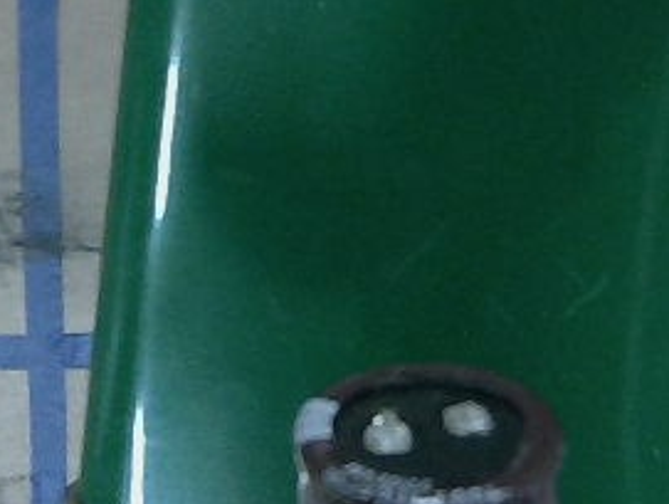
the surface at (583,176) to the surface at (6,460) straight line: 18 centimeters.
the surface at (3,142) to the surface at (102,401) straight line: 9 centimeters.
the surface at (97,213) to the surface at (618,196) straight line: 14 centimeters.
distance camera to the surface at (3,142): 29 centimeters.
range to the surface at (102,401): 24 centimeters.
